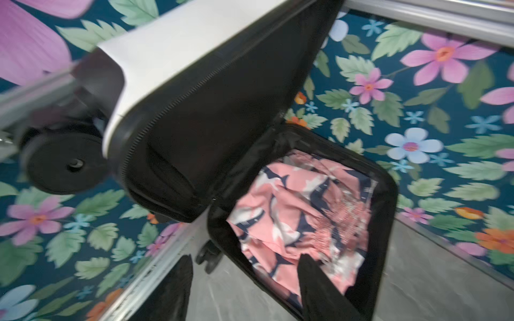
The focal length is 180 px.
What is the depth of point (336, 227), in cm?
34.8
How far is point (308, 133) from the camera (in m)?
0.51
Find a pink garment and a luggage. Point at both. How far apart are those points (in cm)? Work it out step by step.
Pink garment: at (302, 212), depth ≈ 37.1 cm
Luggage: at (190, 145), depth ≈ 23.0 cm
Difference across the image ≈ 22.1 cm
Depth difference = 37.1 - 23.0 = 14.1 cm
Total distance = √(difference across the image² + depth difference²) = √(22.1² + 14.1²) = 26.2 cm
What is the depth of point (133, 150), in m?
0.12
